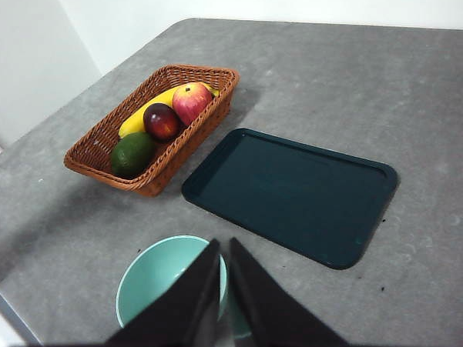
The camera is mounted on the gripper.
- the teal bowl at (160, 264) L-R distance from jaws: 7 cm left.
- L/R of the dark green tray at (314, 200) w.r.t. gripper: Right.
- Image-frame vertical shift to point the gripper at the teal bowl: Down.
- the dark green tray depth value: 45 cm.
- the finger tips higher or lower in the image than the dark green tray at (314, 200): Lower.
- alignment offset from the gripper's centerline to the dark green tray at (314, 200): 12 cm right, 13 cm down.
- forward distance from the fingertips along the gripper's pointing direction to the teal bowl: 23 cm.
